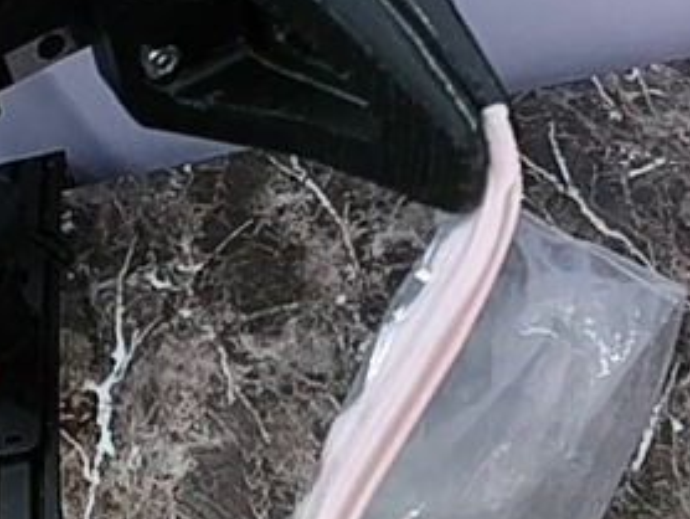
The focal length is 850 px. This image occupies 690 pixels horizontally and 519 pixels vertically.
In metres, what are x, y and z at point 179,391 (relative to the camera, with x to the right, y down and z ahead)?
(-0.102, 0.082, 0.519)

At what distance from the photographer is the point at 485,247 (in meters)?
0.106

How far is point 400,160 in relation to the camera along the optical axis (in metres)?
0.115

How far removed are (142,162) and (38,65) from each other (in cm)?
59.2

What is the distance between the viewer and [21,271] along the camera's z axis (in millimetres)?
592

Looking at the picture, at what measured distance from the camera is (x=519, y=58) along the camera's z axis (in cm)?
75.5

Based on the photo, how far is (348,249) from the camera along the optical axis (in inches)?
23.57

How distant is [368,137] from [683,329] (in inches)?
18.08

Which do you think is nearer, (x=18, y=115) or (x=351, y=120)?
(x=351, y=120)

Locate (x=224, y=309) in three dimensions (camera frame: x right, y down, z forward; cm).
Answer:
(-8.0, 3.4, 56.6)

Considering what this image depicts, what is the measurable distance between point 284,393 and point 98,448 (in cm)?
11.8

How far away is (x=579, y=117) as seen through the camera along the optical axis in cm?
68.5

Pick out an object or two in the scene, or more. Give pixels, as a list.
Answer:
- zipper [413, 348]

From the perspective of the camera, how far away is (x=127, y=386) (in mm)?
524

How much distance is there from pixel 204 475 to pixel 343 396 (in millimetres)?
96

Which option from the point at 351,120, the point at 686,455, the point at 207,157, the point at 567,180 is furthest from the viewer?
the point at 207,157

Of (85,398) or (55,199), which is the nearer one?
(85,398)

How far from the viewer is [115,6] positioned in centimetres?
13.2
